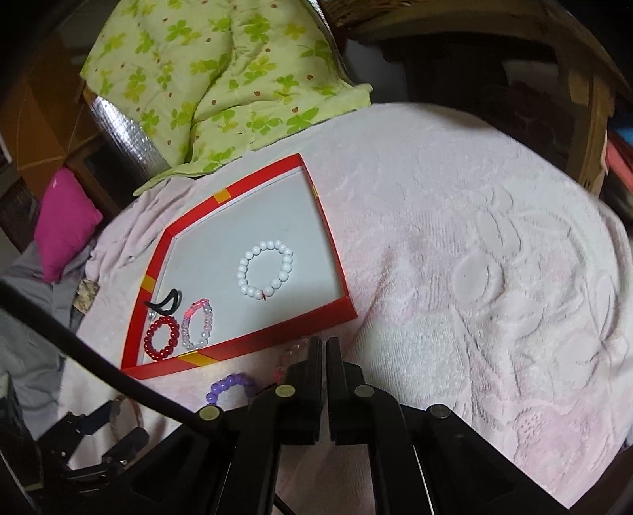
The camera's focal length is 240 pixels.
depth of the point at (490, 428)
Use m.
0.099 m.
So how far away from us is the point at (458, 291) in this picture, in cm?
15.9 cm.
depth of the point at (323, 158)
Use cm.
35.5 cm.
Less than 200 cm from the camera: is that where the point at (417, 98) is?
Yep.
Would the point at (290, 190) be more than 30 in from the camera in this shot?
Nope.
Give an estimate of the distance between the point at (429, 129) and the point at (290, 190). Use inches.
10.0 in.
